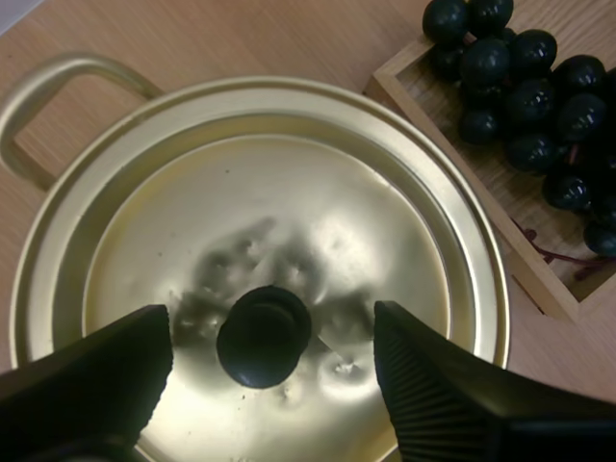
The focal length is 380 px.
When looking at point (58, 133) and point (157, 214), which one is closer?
point (157, 214)

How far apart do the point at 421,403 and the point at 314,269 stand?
5.8 cm

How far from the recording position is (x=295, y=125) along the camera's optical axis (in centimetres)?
13.3

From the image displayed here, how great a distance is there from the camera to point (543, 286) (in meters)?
0.186

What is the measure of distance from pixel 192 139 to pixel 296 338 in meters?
0.077

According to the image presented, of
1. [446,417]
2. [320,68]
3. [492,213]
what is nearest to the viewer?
[446,417]

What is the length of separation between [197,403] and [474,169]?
17.1 centimetres

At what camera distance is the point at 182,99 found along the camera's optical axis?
127 millimetres

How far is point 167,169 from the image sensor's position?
0.134m

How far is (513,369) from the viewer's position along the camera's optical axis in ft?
0.684

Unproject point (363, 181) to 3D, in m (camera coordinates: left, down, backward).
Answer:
(-0.018, -0.018, -0.136)

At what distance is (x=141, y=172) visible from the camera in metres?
0.131

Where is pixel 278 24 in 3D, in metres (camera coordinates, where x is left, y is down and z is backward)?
(0.020, -0.113, -0.205)

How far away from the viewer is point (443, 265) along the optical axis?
137 millimetres

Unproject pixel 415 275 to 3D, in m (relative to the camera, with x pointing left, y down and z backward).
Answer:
(-0.036, 0.017, -0.136)

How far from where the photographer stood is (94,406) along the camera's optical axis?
81 millimetres

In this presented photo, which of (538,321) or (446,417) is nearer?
(446,417)

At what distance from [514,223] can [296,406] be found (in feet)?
0.442

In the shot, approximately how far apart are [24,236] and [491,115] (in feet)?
0.811

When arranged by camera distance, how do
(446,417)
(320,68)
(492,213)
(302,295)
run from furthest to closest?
(320,68), (492,213), (302,295), (446,417)

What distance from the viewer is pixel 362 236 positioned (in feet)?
0.439

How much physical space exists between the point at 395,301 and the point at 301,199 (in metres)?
0.047

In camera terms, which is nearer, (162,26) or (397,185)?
(397,185)
